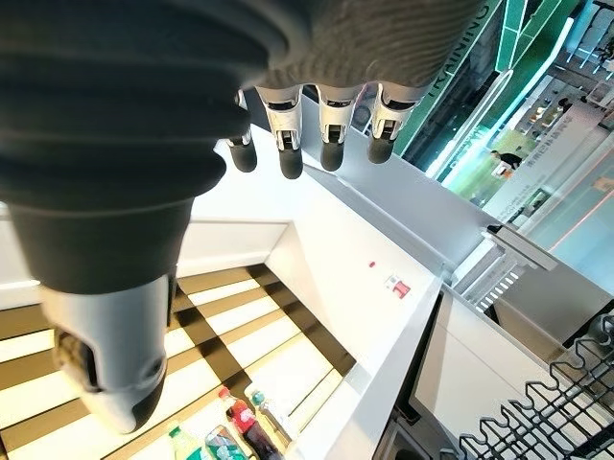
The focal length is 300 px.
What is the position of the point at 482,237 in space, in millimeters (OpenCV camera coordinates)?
(949, -32, 1525)

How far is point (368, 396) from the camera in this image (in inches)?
15.34

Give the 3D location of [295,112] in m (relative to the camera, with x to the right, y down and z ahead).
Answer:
(0.001, -0.066, 0.152)

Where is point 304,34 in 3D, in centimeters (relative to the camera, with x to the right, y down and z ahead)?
(0.2, -4.8, 6.9)

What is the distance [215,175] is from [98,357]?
46mm

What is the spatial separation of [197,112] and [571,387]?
46.5 centimetres

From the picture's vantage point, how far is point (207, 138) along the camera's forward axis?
61 mm

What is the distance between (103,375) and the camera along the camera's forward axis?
0.065 meters

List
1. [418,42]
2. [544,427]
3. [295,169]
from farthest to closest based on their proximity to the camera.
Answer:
[544,427] > [295,169] > [418,42]

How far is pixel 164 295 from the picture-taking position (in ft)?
0.226

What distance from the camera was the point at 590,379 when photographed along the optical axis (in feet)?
1.172

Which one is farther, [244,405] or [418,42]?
[244,405]

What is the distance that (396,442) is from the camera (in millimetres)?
442

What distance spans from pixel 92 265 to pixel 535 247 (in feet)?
4.472

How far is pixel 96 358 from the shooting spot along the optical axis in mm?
63

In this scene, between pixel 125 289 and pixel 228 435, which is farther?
pixel 228 435

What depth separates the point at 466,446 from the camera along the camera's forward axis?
0.397 metres

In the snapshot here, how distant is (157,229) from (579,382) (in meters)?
0.513

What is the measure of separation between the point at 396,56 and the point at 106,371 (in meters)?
0.107

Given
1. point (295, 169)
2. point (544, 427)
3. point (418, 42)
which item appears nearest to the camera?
point (418, 42)

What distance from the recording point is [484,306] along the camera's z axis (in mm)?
1160

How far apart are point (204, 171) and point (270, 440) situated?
0.888 meters

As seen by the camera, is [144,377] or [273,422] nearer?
[144,377]
